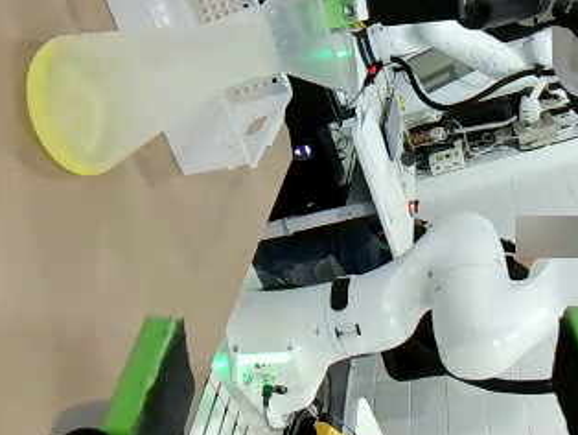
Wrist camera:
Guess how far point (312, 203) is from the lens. 2638 millimetres.
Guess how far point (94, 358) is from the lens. 444 millimetres.
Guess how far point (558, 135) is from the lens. 4823 millimetres.
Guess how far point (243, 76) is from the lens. 414 millimetres.
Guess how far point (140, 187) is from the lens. 559 millimetres.
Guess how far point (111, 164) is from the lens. 485 millimetres.
